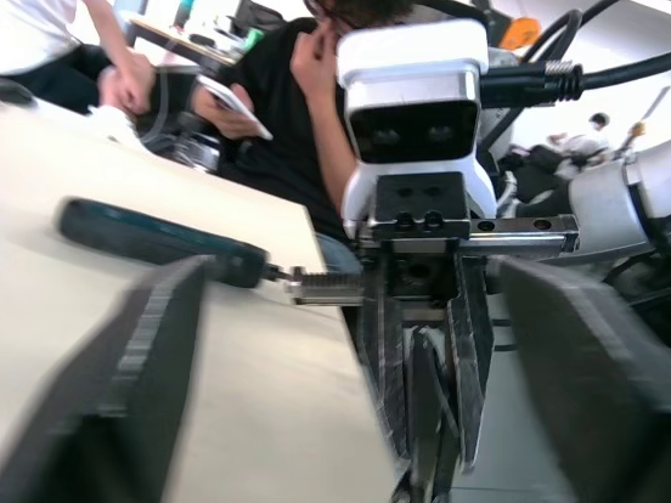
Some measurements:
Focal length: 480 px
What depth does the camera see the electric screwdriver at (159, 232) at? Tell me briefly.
Looks like 0.384 m.
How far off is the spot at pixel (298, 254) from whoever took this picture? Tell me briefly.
It's roughly 0.539 m from the lens.
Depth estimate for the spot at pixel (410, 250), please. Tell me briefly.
0.175 m, roughly.
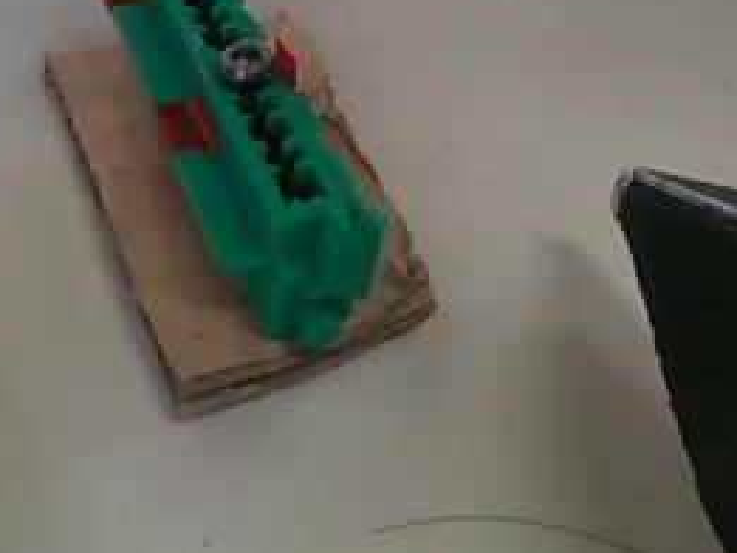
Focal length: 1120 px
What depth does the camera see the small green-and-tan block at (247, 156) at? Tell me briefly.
Looks like 0.096 m.
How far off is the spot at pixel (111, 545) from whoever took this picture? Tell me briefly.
It's roughly 0.089 m from the lens.
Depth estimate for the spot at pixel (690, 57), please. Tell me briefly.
0.135 m, roughly.
